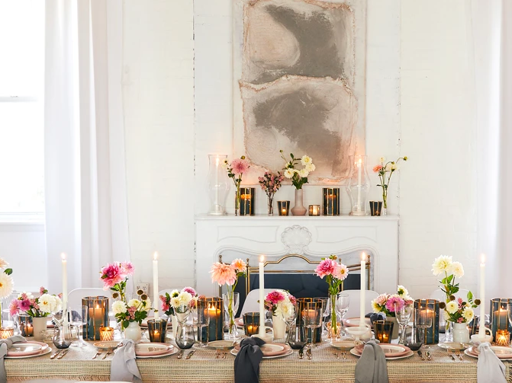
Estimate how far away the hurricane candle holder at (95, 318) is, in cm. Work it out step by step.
Edges: (95, 296), (96, 340)
Actual span ≈ 21.6 cm
Apparent span = √((96 − 95)² + (340 − 296)²) = 44 px
Focal length ≈ 820 px
Depth = focal length × actual span / apparent span = 820 × 21.6 / 44 = 402.5 cm
